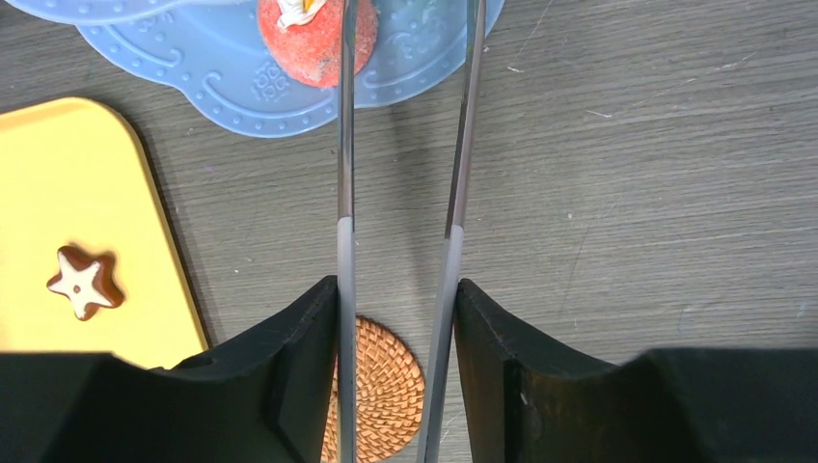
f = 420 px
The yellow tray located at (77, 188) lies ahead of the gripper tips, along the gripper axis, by 0.102 metres.
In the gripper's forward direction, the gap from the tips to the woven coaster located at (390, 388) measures 0.010 metres.
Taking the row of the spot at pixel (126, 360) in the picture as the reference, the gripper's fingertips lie above it.
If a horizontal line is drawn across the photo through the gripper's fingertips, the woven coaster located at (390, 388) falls below it.
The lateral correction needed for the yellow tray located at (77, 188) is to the left.
